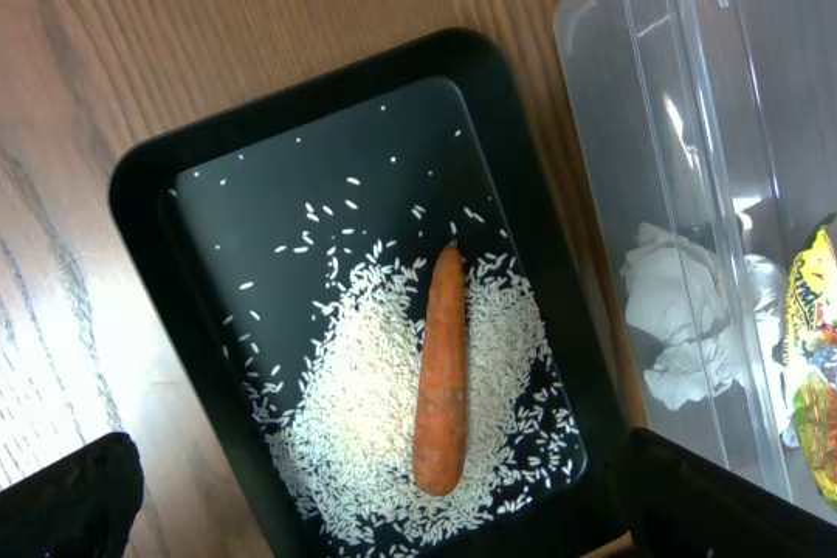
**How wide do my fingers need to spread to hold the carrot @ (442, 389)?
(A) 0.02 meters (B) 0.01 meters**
(A)

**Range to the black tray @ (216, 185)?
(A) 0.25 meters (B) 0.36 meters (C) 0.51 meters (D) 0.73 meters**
(A)

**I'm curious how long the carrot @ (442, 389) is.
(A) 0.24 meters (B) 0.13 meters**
(B)

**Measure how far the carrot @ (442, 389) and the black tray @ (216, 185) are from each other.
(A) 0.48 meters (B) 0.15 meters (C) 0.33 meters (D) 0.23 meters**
(B)

